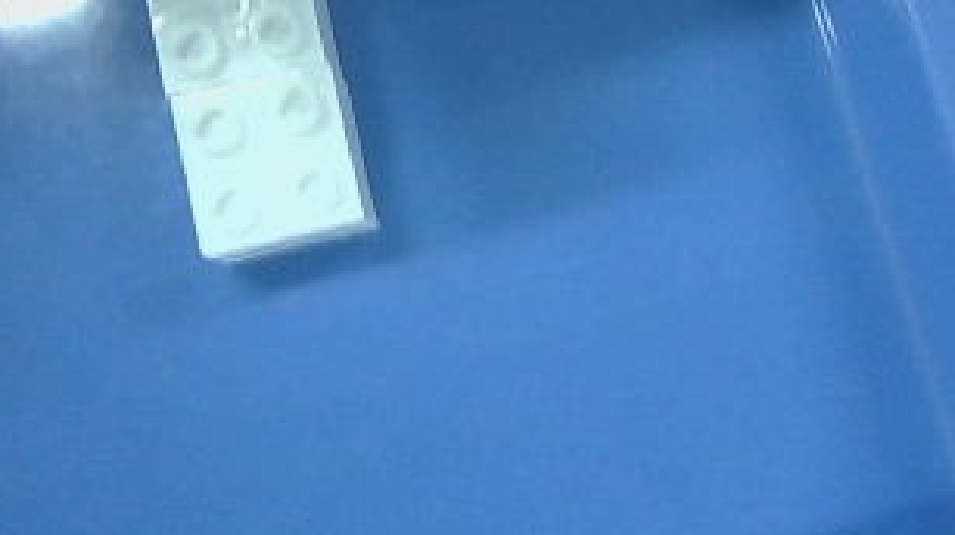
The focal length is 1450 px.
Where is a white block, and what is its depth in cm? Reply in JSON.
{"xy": [253, 79], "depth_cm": 27.9}
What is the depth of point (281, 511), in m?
0.287
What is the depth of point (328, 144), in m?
0.276
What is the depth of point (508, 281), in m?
0.292
